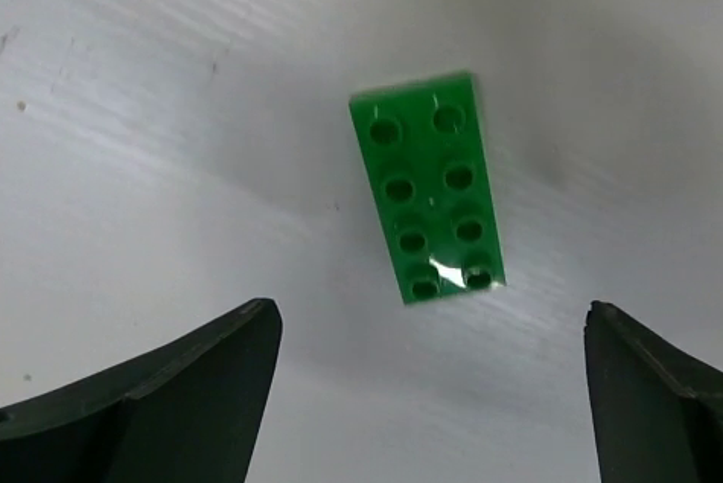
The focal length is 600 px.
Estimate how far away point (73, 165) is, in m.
0.162
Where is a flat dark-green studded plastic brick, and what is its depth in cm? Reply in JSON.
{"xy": [429, 191], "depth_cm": 16.1}
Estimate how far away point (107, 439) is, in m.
0.079
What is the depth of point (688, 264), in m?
0.190
